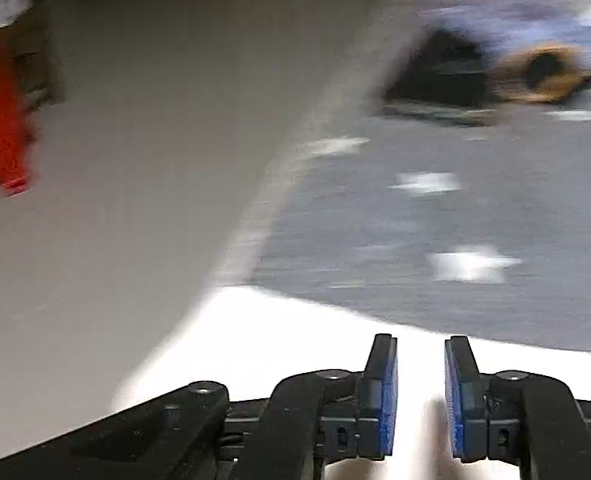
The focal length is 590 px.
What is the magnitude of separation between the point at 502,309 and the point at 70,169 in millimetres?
1779

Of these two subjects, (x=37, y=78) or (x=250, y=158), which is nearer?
(x=250, y=158)

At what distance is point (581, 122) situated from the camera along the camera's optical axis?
1.118 feet

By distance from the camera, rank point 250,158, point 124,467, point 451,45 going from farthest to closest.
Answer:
point 250,158 > point 451,45 > point 124,467

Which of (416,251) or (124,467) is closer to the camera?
(124,467)

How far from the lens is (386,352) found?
131 mm

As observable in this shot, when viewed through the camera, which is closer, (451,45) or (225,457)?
(225,457)

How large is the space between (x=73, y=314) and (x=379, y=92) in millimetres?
1096

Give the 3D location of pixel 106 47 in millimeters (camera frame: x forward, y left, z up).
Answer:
(2709, 966, 918)

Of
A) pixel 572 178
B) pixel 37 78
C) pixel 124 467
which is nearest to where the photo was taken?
pixel 124 467

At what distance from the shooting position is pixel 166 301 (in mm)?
1289

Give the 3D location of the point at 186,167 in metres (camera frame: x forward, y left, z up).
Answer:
(1.722, 0.328, 0.210)

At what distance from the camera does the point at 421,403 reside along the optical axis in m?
0.198

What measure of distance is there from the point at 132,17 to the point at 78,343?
239.7 centimetres

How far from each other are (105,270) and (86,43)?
1879 millimetres

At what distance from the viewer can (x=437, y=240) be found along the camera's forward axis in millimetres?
266

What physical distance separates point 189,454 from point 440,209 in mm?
226

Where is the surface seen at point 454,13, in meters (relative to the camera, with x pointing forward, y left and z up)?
(0.420, -0.119, 0.176)

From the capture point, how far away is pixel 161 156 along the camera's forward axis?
1.790 metres

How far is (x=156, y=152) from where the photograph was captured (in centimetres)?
180.4

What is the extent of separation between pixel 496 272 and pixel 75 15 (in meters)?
3.653

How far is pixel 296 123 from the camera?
73.36 inches

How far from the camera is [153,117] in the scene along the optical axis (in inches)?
79.20
